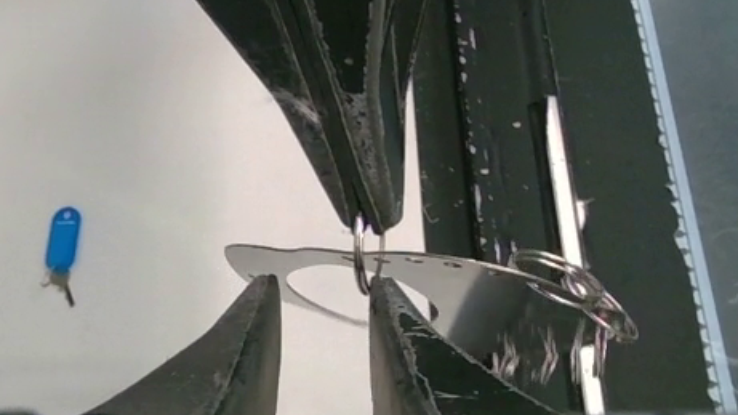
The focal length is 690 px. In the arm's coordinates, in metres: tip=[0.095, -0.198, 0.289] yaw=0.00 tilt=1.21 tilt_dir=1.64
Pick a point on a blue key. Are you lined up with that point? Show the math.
Blue key: at (64, 229)
Going straight down, the gripper lands at: (414, 385)
Error right in the picture ≈ -0.242 m
Error up in the picture ≈ 0.112 m
Picture right, in the arm's axes = (cos(yaw), sin(yaw)) = (cos(0.00), sin(0.00)) = (1.000, 0.000)
Picture up, in the arm's axes = (-sin(yaw), cos(yaw)) = (0.000, 1.000)
Move = error right × picture right + error up × picture up = -0.242 × (1.000, 0.000) + 0.112 × (0.000, 1.000) = (-0.242, 0.112) m
New position = tip + move = (0.095, -0.198) + (-0.242, 0.112) = (-0.147, -0.086) m
Distance to move = √((-0.242)² + 0.112²) = 0.267 m
Lined up (within 0.02 m)? 0.267 ≥ 0.02, so no
